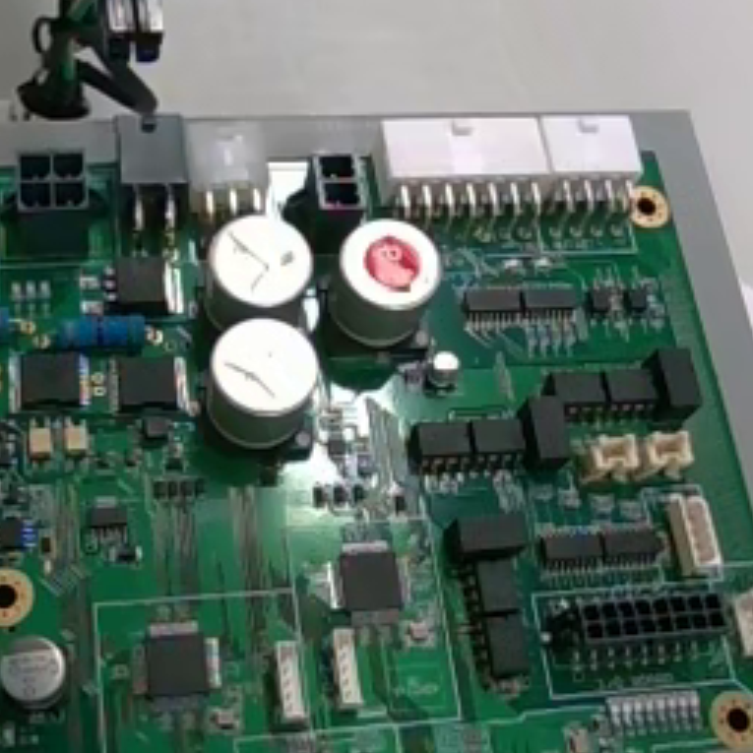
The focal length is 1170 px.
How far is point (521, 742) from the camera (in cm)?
18.7
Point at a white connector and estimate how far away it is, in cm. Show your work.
Position in the image: (692, 527)
Edges: (685, 497), (704, 574)
Size in the image = √((704 - 685)² + (574 - 497)²) = 79 px
Actual size ≈ 1.4 cm
Distance from the camera = focal length × actual size / size in the image = 1170 × 1.4 / 79 = 20.7 cm
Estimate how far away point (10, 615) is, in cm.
18.5
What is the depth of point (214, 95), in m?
0.416
